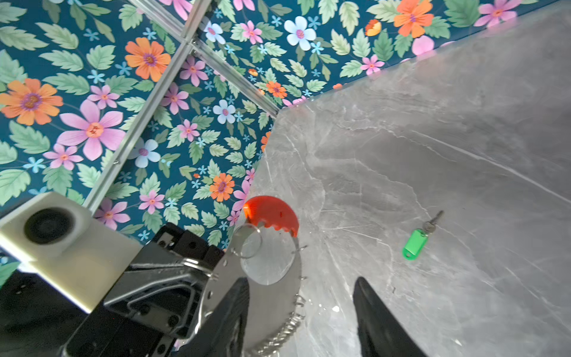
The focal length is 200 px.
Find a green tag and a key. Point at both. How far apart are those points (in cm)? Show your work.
Green tag: at (417, 241), depth ≈ 31.2 cm
Key: at (429, 226), depth ≈ 31.1 cm
Gap across the image ≈ 2.8 cm
Depth gap = 31.2 − 31.1 = 0.1 cm
Distance = √(gap across the image² + depth gap²) = √(2.8² + 0.1²) = 2.8 cm
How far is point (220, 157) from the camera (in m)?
0.776
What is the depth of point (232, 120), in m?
0.805
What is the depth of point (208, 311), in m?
0.121
